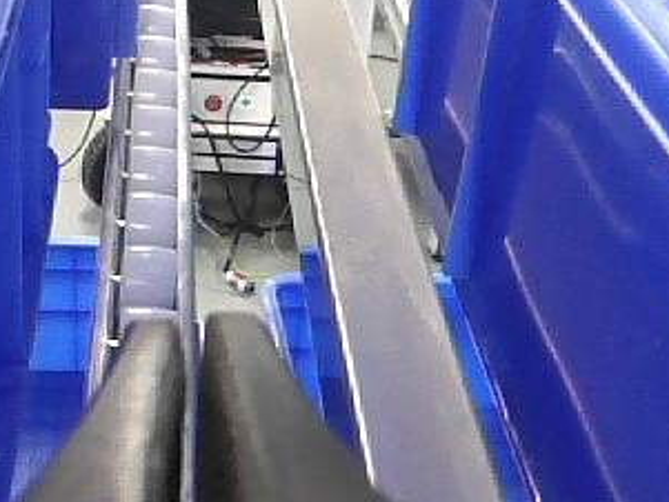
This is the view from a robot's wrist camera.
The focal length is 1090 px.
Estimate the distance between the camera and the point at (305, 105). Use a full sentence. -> The estimated depth of the point at (305, 105) from the camera is 48.1 centimeters.
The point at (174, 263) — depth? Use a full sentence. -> The depth of the point at (174, 263) is 43.1 centimeters.
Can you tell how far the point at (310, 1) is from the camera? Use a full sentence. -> Measured from the camera, the point at (310, 1) is 57.2 centimeters away.
